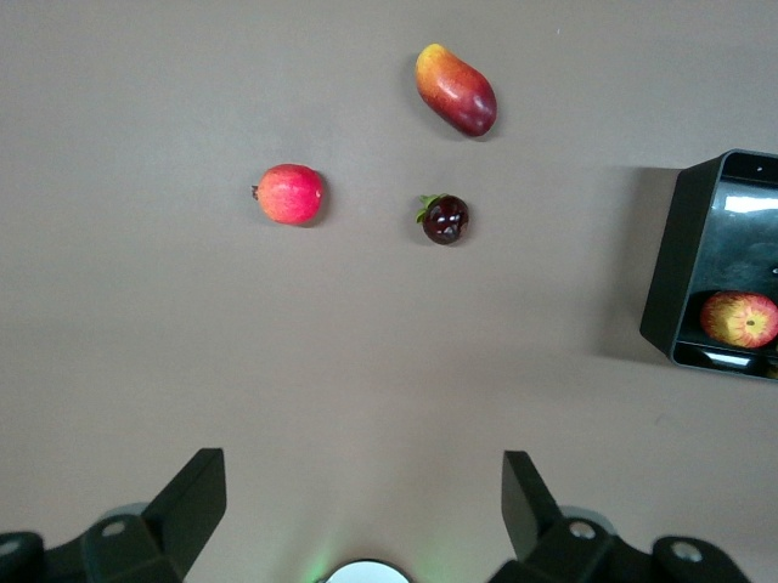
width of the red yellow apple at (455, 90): 0.065 m
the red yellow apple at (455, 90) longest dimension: 0.117 m
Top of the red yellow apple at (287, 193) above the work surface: 0.066 m
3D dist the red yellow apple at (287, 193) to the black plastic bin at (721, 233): 0.553 m
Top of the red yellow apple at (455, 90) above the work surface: 0.057 m
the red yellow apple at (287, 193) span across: 0.083 m
